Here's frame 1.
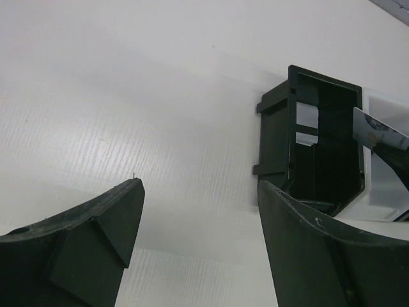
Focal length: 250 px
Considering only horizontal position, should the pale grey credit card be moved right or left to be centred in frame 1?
left

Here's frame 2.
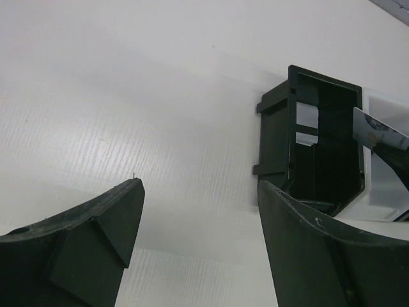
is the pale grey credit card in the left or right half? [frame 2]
right

